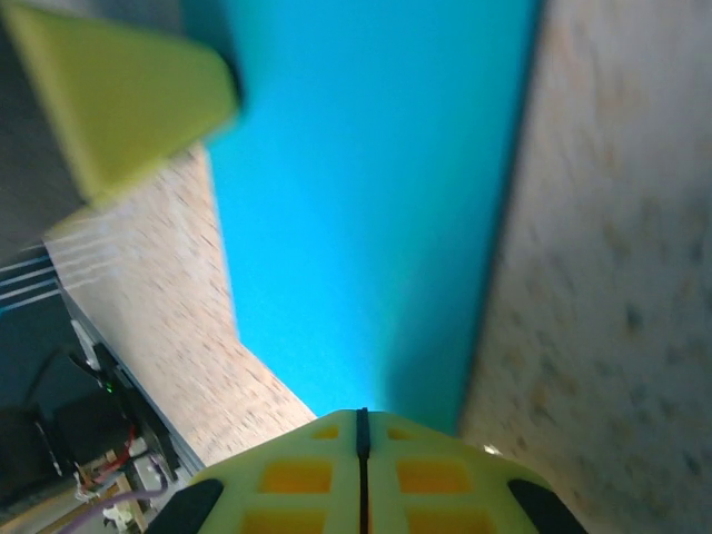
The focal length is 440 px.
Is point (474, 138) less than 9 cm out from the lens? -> yes
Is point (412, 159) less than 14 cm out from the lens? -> yes
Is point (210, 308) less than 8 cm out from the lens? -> no
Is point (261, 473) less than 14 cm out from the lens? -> yes
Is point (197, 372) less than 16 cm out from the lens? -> no
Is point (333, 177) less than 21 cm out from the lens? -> yes
